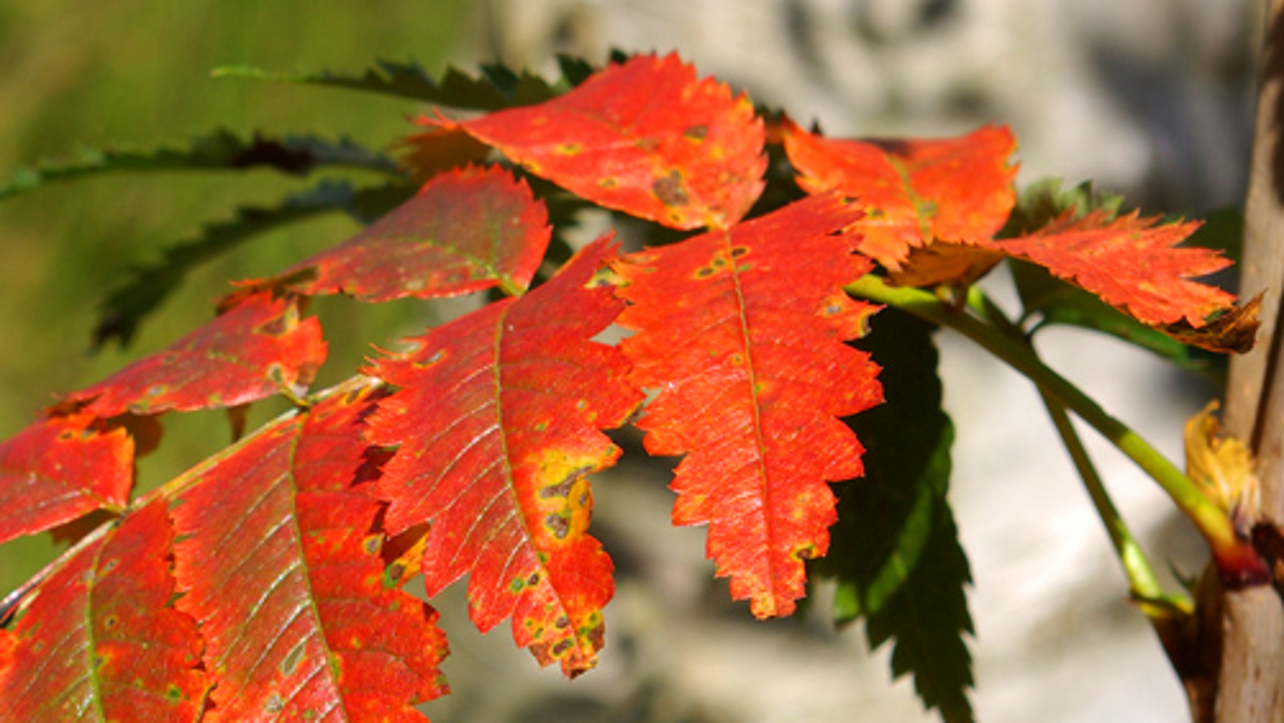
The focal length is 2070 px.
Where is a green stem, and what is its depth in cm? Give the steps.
Location: (1067, 401)
Opposite edges: (867, 278), (1246, 549)
Apparent size = √((1246 − 867)² + (549 − 278)²) = 466 px
Physical size ≈ 4.1 cm
Depth = focal length × physical size ÷ apparent size = 2070 × 4.1 ÷ 466 = 18.2 cm
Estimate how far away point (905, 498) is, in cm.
20.4
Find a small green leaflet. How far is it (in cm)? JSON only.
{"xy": [908, 531], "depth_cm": 20.5}
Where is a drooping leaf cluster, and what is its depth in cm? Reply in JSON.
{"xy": [334, 570], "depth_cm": 16.6}
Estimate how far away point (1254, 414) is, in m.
0.190
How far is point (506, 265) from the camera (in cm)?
18.0
